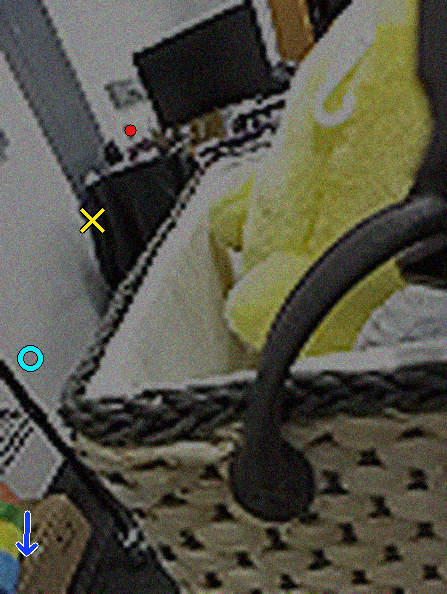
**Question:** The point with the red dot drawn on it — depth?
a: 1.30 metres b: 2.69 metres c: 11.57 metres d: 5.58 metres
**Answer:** b

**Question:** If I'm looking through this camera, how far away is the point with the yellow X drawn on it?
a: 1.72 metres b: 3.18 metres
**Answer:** a

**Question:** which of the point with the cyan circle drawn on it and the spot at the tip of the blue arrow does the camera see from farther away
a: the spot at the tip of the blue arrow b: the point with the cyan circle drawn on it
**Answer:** b

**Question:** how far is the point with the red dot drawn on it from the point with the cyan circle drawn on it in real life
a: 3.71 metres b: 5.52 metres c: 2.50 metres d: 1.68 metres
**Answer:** d

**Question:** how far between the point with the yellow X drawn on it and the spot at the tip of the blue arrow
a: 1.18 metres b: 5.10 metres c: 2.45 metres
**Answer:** a

